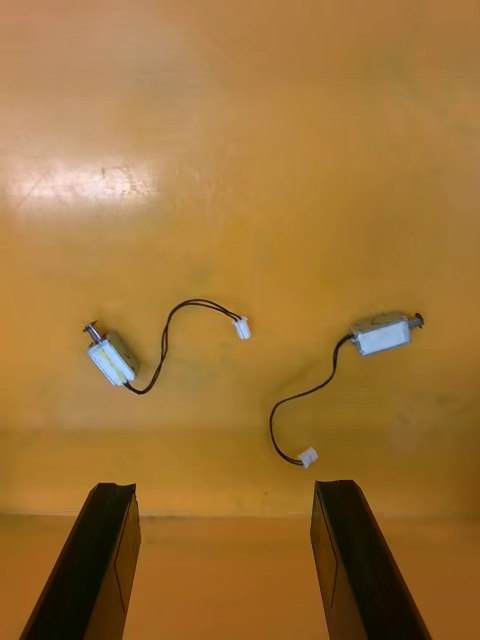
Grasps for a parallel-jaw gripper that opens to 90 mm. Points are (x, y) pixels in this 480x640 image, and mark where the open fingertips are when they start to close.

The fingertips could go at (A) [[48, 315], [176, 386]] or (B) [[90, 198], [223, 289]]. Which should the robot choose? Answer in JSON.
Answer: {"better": "A", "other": "misses"}

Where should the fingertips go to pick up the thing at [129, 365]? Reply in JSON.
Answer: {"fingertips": [[85, 371], [146, 333]]}

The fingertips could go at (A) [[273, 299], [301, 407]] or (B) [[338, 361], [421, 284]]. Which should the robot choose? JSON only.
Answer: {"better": "B", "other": "misses"}

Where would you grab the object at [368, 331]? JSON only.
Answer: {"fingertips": [[375, 290], [393, 363]]}

